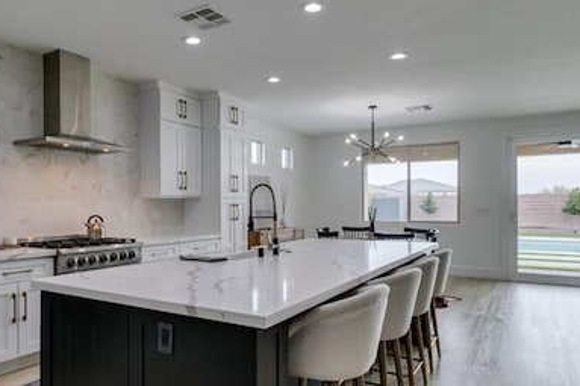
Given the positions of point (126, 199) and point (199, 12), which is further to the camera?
point (126, 199)

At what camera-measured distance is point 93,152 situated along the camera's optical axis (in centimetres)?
423

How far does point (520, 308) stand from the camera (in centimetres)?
541

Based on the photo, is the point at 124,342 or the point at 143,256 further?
the point at 143,256

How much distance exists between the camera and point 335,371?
5.61ft

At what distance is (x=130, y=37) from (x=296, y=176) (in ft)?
17.0

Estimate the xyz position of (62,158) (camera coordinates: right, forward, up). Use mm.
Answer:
(-2211, 4022, 338)

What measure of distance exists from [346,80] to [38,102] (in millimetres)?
3184

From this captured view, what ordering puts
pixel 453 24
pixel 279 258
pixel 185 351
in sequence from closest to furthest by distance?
pixel 185 351, pixel 279 258, pixel 453 24

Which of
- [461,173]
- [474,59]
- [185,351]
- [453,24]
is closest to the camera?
[185,351]

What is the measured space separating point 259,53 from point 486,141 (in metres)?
4.98

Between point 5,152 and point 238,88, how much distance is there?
8.64 feet

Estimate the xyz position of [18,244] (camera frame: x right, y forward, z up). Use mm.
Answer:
(-2328, 3504, -441)

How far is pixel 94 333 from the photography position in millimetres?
1767

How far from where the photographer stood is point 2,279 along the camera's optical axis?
115 inches

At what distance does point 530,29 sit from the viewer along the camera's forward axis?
3.69 metres

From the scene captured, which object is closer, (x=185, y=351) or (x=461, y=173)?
(x=185, y=351)

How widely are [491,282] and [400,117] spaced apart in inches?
116

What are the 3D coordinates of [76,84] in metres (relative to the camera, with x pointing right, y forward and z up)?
(-1.97, 3.83, 1.00)

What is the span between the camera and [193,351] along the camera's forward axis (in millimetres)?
1536

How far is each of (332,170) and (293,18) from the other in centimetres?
560

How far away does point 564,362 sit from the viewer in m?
3.60

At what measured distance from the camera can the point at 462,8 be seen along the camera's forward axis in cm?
323
